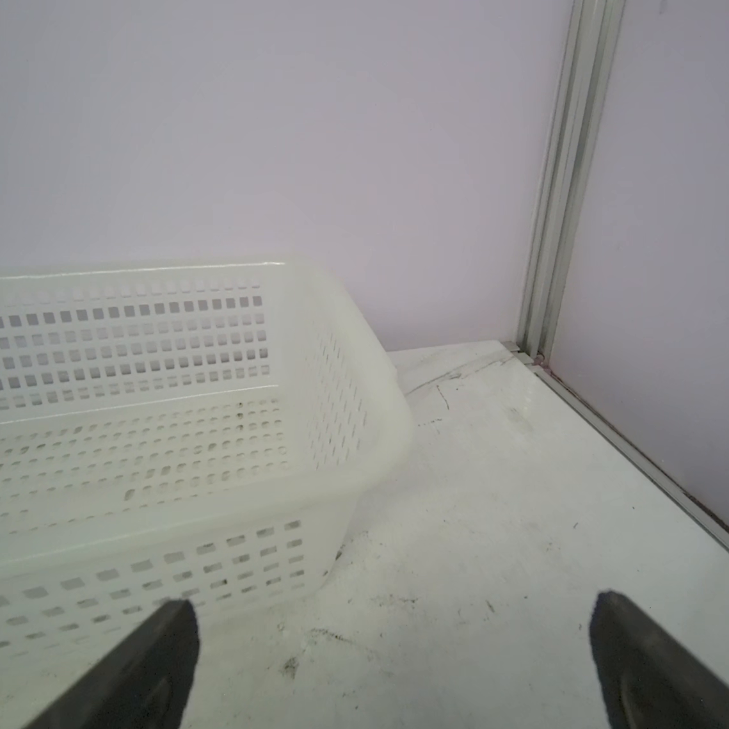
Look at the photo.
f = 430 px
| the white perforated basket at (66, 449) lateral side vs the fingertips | left |
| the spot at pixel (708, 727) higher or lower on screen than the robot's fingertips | lower |
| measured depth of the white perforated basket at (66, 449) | 11.8 inches |
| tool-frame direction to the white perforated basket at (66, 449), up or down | down |
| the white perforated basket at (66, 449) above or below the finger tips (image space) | above |
